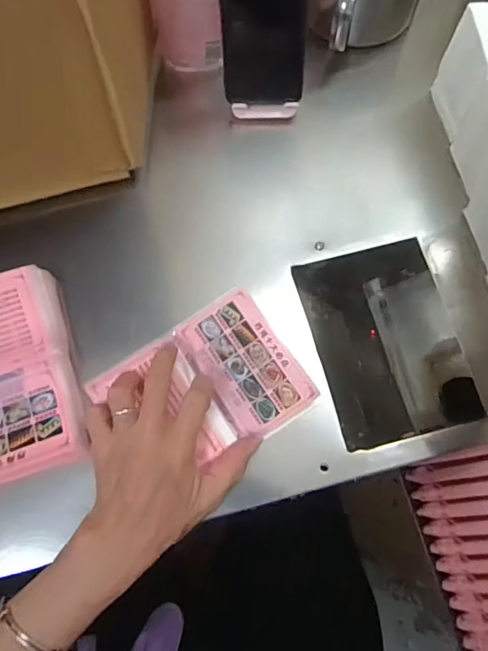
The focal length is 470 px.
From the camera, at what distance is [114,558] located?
330 mm

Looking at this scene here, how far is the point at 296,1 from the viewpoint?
41.3 centimetres

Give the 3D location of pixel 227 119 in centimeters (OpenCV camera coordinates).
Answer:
(-1.8, -21.9, 50.4)

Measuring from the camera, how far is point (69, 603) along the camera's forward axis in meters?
0.323

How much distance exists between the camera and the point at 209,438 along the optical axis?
38.3 cm

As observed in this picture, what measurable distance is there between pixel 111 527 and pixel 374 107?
1.525ft

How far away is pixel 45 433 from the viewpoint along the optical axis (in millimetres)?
368

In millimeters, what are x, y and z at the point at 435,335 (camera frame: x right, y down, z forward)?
(222, 11, 549)

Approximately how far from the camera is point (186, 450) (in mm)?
350

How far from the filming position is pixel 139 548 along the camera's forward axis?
333 millimetres

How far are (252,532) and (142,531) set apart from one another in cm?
24.8

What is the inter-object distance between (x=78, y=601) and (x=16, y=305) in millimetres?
232

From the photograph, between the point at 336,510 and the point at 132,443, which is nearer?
the point at 132,443

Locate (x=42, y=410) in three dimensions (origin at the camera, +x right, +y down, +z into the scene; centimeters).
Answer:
(-16.0, 6.8, 37.6)

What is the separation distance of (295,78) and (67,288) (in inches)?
12.38

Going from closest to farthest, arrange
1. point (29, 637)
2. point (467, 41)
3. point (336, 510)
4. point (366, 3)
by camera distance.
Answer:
point (29, 637), point (467, 41), point (366, 3), point (336, 510)

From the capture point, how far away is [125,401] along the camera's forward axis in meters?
0.355

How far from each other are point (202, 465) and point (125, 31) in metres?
0.347

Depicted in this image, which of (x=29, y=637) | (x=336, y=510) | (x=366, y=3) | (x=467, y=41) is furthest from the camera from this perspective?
(x=336, y=510)

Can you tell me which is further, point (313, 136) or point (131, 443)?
point (313, 136)

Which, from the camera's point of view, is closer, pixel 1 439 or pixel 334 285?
pixel 1 439

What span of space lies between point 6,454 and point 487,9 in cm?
53.7

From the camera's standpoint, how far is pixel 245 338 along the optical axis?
41.7 centimetres
